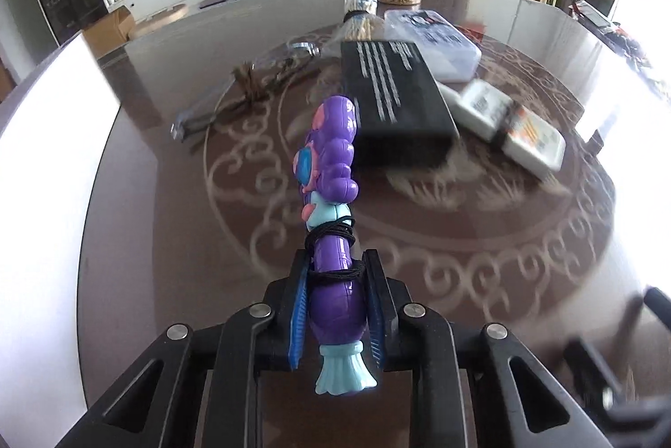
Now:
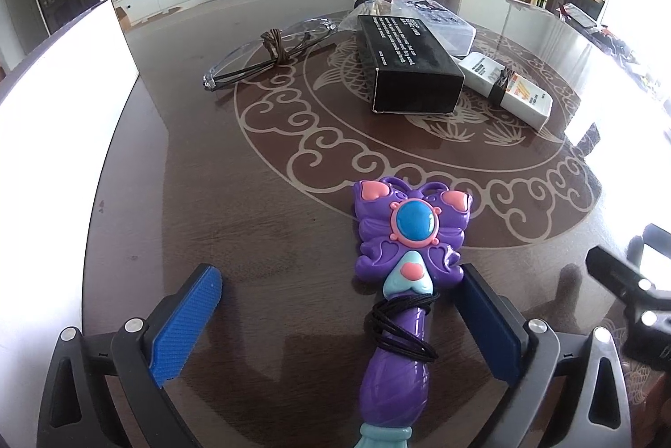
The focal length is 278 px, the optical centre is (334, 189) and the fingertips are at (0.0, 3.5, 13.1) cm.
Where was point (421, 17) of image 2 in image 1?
[416, 38]
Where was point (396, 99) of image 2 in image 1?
[375, 156]
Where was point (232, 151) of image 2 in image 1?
[201, 215]
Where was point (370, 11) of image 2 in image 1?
[357, 32]
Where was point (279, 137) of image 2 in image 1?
[244, 207]
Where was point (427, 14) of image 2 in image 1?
[423, 32]
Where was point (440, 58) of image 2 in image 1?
[430, 104]
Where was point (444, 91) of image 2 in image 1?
[431, 146]
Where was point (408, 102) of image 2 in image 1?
[390, 159]
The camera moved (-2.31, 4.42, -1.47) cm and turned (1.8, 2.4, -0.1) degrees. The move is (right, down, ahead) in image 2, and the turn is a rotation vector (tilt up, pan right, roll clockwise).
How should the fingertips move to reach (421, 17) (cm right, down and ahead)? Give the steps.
Same point in image 1: (416, 38)
Lens distortion: too large to triangulate
Depth by eye ≈ 20.0 cm
Right of the camera ≈ 7.6 cm
Down from the camera ≈ -15.0 cm
From the fingertips = (right, down, depth) - fingertips = (7.6, -15.0, 20.0) - (0.0, 3.5, 13.1) = (7.6, -18.5, 6.9) cm
Is that point where the fingertips would close? no
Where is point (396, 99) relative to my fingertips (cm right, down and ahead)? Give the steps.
Same point in image 1: (375, 156)
Lens distortion: too large to triangulate
Depth by eye ≈ 16.1 cm
Right of the camera ≈ 3.8 cm
Down from the camera ≈ -5.5 cm
From the fingertips = (right, down, depth) - fingertips = (3.8, -5.5, 16.1) - (0.0, 3.5, 13.1) = (3.8, -9.0, 3.0) cm
Is that point where the fingertips would close? no
